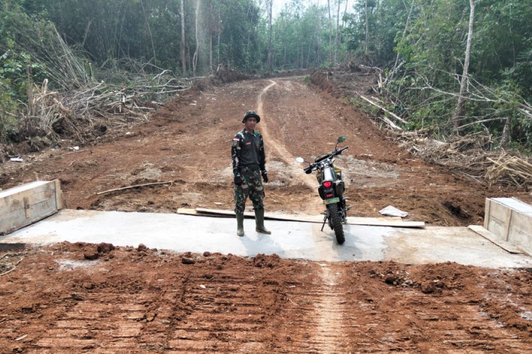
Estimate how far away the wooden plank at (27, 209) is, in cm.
537.9
